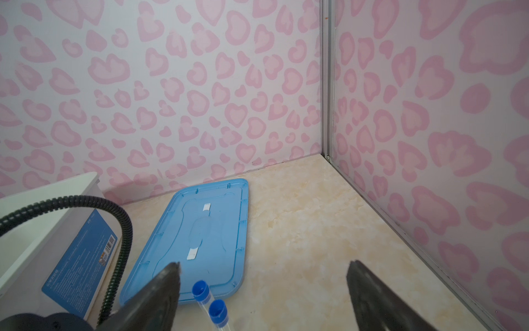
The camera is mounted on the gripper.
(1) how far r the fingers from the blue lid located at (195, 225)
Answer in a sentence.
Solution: The straight-line distance between the gripper tips and the blue lid located at (195, 225) is 433 mm.
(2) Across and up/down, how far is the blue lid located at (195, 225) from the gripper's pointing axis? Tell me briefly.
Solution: You'd move 170 mm left and 257 mm down.
